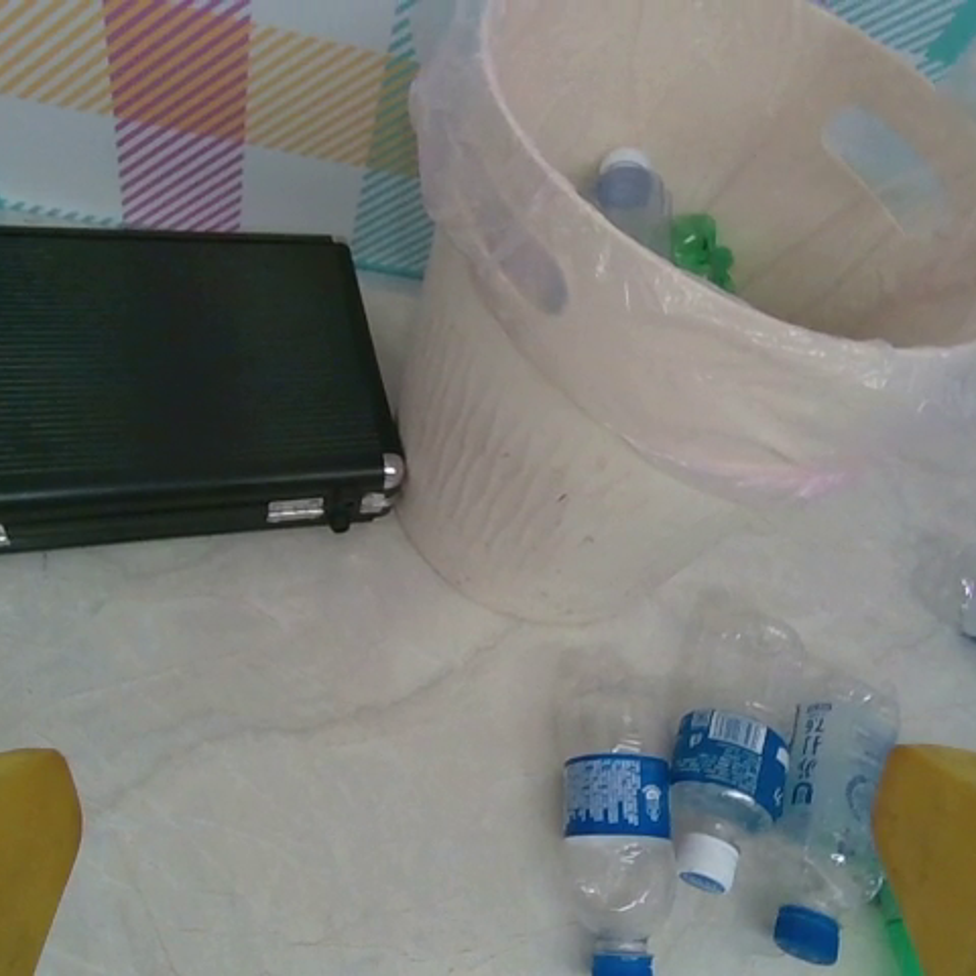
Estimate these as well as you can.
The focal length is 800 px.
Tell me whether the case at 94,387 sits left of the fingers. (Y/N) Y
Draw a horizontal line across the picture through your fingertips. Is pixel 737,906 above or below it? below
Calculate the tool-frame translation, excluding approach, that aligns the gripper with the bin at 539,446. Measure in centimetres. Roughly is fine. right 3, down 7
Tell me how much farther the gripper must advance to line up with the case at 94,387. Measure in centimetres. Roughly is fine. 36
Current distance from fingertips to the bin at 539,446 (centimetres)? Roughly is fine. 28
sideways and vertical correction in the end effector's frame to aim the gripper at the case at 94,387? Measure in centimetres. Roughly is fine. left 21, down 7
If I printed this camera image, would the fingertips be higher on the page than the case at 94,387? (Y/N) N
